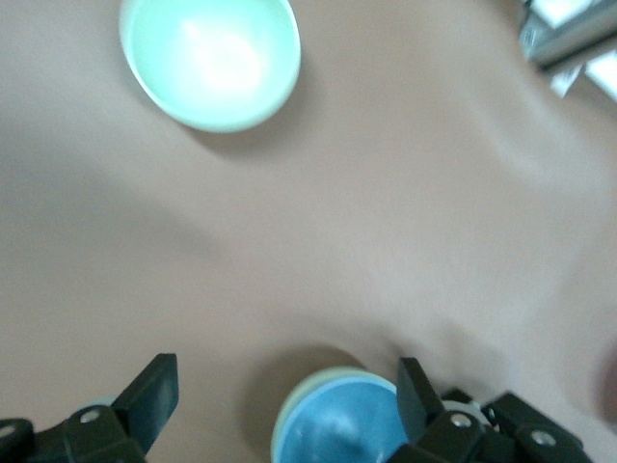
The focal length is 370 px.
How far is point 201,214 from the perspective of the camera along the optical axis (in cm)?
35.2

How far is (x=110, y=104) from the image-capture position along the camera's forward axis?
33.4 centimetres

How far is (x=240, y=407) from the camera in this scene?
0.368 m

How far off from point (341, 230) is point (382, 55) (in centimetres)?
17.9

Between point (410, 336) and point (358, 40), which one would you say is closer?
point (358, 40)

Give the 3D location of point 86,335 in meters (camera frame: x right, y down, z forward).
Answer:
(-0.207, 0.092, 0.341)

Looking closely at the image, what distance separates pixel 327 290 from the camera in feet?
1.235

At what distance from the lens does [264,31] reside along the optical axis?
1.091ft

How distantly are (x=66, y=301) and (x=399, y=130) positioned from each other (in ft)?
1.170

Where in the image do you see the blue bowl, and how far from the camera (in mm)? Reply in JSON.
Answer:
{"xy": [347, 425], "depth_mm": 366}

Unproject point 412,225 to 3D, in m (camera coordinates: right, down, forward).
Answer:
(0.104, -0.011, 0.387)

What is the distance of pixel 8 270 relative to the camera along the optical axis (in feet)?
1.075

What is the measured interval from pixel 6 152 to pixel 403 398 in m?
0.376

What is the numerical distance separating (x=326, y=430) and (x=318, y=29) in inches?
15.33

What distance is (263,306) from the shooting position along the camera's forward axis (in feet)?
1.203

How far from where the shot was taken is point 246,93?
0.342 m

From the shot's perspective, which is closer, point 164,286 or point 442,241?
point 164,286
